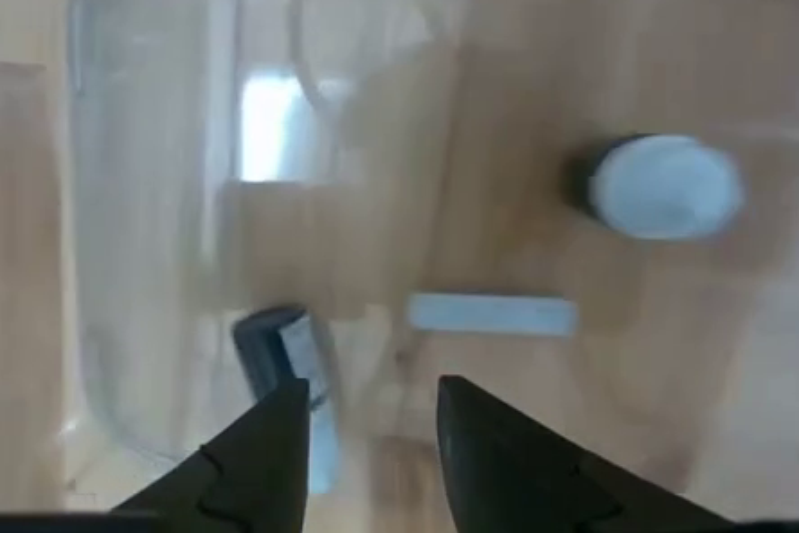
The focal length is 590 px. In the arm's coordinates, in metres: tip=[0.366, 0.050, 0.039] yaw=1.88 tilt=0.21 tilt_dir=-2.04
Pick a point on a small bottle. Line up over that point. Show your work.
Small bottle: at (287, 352)
Where the gripper would land: (390, 343)
Error right in the image ≈ -0.025 m
Error up in the image ≈ 0.000 m
Image right, in the arm's axes = (cos(yaw), sin(yaw)) = (cos(1.88), sin(1.88)) = (-0.304, 0.953)
Image up, in the arm's axes = (-sin(yaw), cos(yaw)) = (-0.953, -0.304)
Move = error right × image right + error up × image up = -0.025 × (-0.304, 0.953) + 0.000 × (-0.953, -0.304) = (0.008, -0.024) m
Goal = tip + move = (0.366, 0.050) + (0.008, -0.024) = (0.374, 0.026) m
Distance to move = √(0.008² + (-0.024)²) = 0.025 m
Lined up before the move (within 0.02 m)? 0.025 ≥ 0.02, so no
